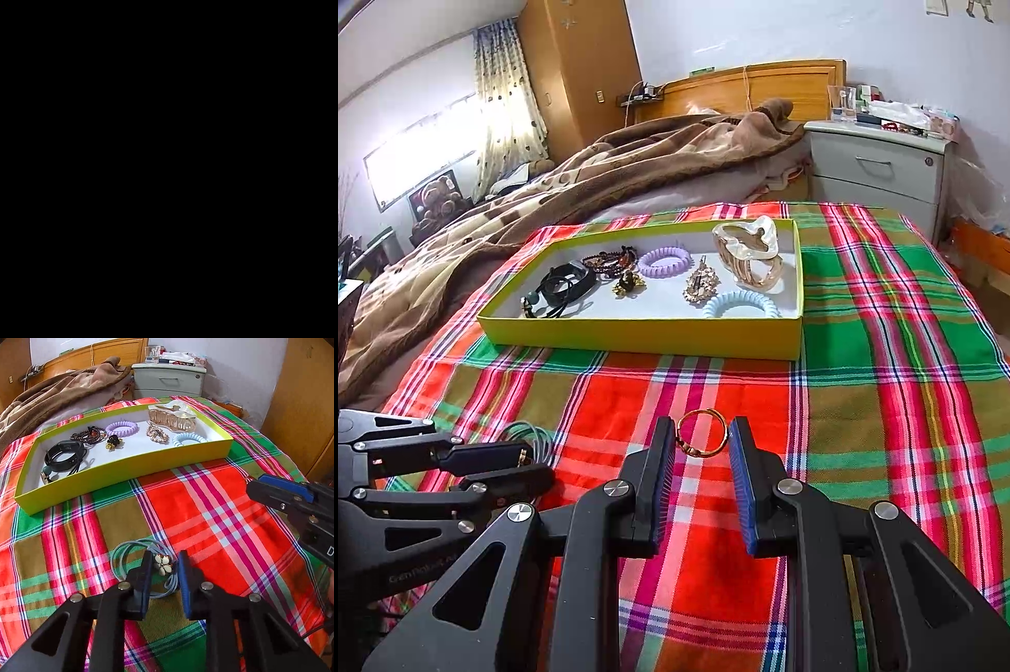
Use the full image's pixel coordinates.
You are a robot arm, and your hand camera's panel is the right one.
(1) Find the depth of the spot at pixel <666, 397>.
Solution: 7.3 inches
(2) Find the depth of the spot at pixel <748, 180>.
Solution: 27.7 inches
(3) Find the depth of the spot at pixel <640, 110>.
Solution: 66.9 inches
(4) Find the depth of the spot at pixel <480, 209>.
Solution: 50.4 inches
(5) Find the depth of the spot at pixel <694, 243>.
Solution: 12.2 inches
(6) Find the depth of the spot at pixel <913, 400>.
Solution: 5.5 inches
